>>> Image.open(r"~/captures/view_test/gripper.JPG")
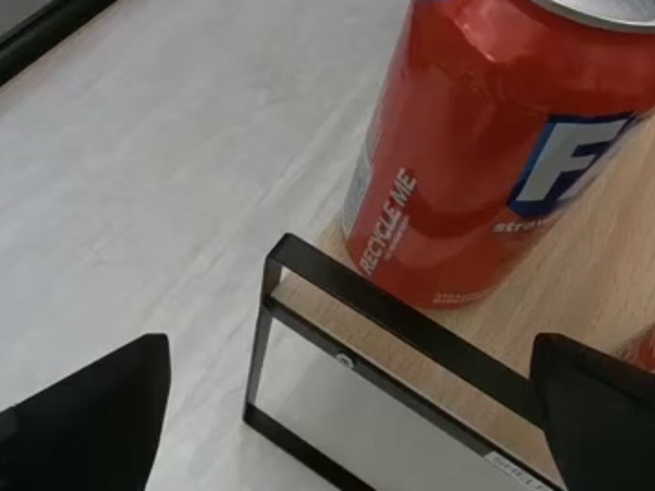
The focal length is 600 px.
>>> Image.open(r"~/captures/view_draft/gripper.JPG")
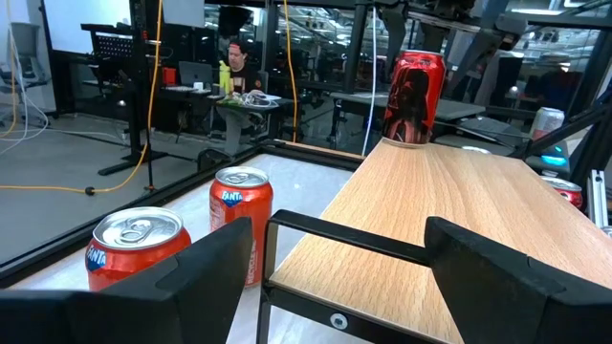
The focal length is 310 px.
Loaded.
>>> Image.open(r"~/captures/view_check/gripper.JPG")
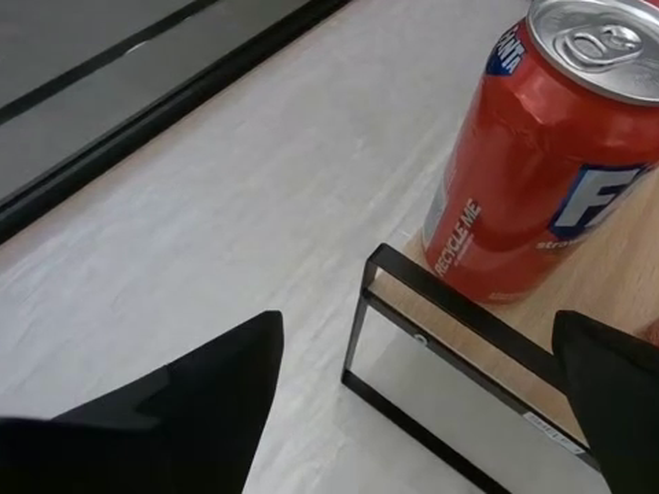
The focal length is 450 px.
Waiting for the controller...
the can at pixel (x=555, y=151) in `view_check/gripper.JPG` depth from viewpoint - 12.1 centimetres
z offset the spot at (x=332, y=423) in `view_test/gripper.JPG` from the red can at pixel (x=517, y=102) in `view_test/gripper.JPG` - 20.5 centimetres
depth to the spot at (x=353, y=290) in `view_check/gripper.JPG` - 37.2 centimetres
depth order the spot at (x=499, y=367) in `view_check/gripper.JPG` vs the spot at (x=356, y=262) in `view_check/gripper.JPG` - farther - the spot at (x=356, y=262) in `view_check/gripper.JPG`
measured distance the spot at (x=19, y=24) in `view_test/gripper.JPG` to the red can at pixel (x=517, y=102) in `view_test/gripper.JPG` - 43.7 centimetres
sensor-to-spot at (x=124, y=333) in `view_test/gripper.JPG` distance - 34.2 centimetres
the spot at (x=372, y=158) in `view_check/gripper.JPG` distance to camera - 44.8 centimetres
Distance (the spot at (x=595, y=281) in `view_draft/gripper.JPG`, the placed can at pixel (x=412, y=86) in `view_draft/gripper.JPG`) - 28.4 centimetres
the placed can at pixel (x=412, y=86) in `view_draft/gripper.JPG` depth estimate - 39.1 centimetres
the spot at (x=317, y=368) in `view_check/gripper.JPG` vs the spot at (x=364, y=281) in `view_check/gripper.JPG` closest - the spot at (x=364, y=281) in `view_check/gripper.JPG`
